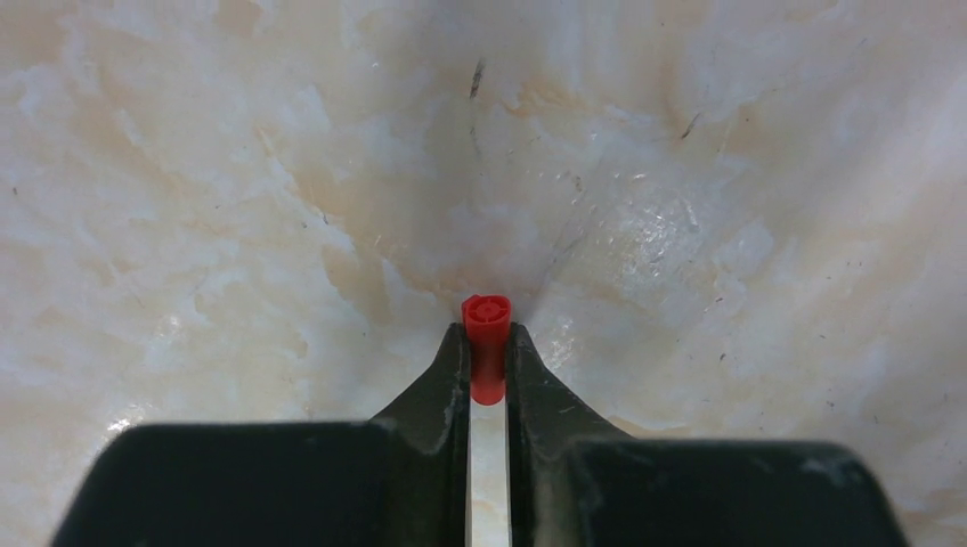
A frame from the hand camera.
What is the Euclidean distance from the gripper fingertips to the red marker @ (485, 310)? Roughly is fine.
About 2 cm from the red marker @ (485, 310).
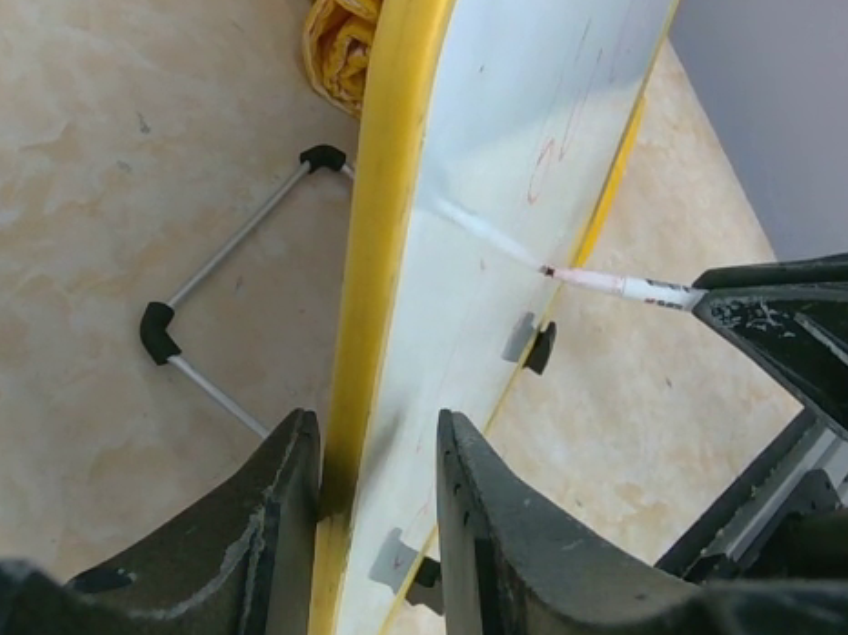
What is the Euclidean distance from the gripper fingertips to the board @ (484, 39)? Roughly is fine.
About 7 cm from the board @ (484, 39).
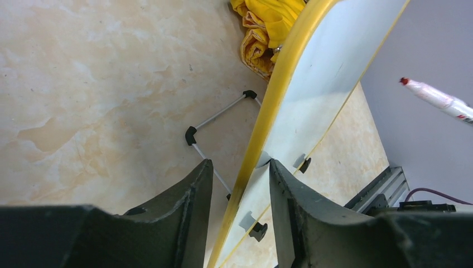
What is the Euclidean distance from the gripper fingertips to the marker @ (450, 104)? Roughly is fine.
About 13 cm from the marker @ (450, 104).
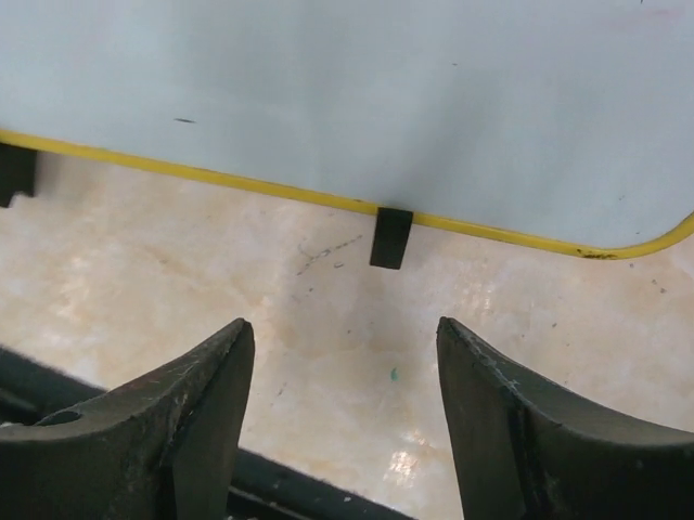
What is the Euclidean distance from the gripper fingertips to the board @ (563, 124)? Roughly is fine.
About 9 cm from the board @ (563, 124).
